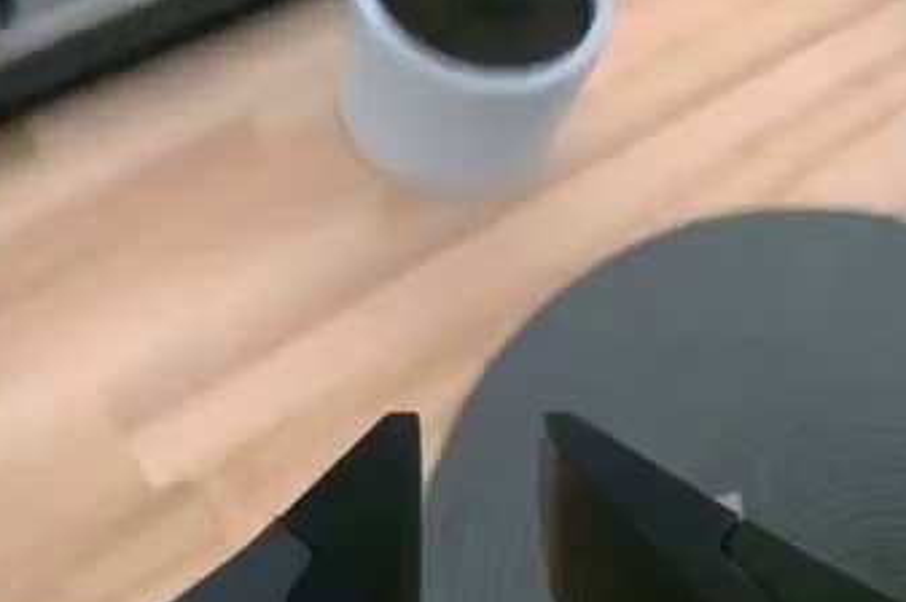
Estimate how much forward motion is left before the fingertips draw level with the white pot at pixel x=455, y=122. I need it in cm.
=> 21.2 centimeters
